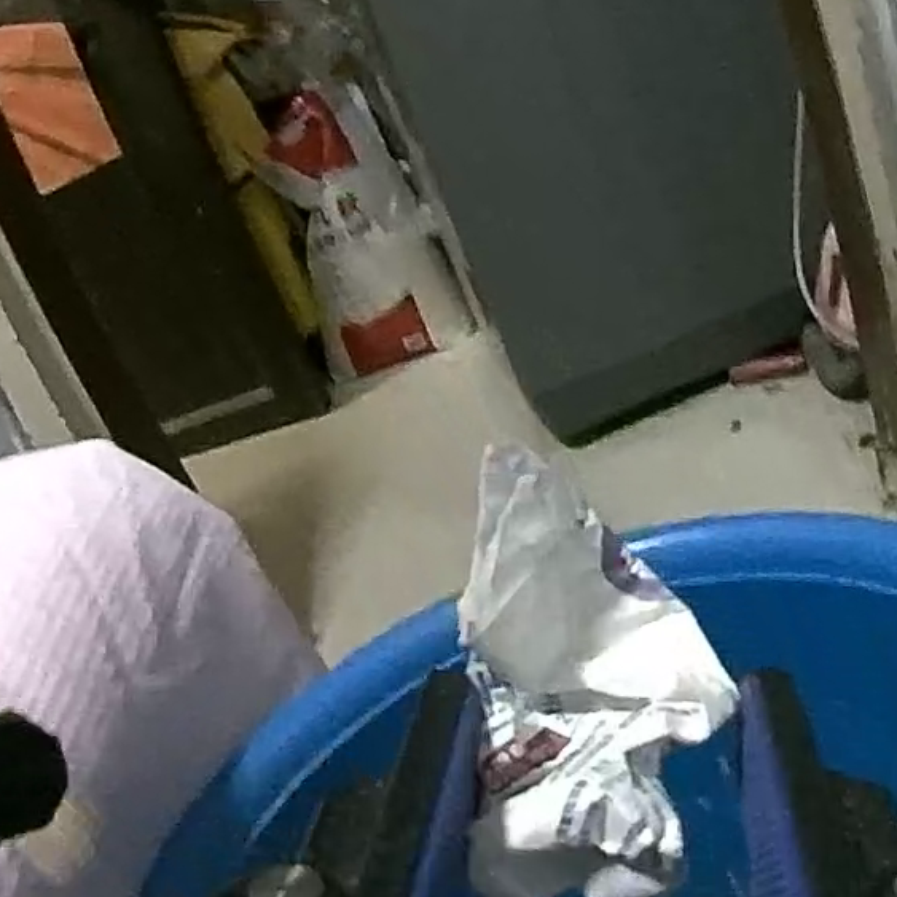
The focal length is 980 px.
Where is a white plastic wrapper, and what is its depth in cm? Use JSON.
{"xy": [591, 668], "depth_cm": 11.7}
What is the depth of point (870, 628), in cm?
27.9
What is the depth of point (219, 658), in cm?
29.2
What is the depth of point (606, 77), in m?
1.00
